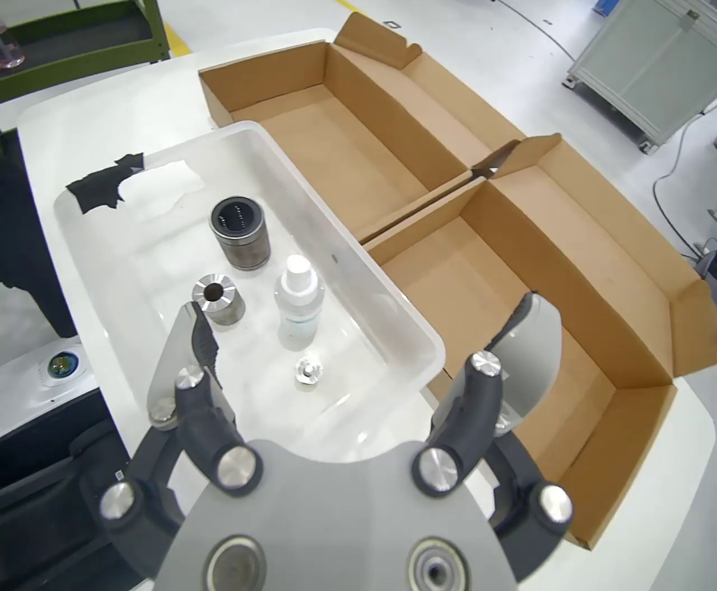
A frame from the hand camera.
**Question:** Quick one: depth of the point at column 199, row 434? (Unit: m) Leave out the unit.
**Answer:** 0.068

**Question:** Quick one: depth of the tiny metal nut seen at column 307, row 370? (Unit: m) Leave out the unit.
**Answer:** 0.270

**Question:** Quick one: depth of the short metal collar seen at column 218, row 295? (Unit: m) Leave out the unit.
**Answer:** 0.257

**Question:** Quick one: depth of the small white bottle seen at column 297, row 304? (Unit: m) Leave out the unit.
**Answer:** 0.201

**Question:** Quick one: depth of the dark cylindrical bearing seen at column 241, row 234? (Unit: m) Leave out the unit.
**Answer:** 0.255

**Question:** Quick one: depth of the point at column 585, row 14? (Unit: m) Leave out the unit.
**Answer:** 2.905

